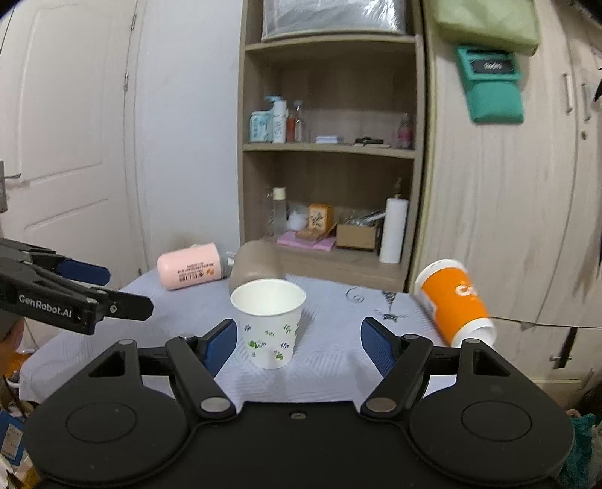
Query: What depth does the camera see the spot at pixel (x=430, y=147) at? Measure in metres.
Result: 0.518m
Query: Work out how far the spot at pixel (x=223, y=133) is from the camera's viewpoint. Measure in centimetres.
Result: 109.5cm
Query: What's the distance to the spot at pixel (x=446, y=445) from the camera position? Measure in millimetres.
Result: 40mm
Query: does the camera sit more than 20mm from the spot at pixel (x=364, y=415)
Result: yes
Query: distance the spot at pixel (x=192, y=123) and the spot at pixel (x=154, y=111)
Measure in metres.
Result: 0.271m
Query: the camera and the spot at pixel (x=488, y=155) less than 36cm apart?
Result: no
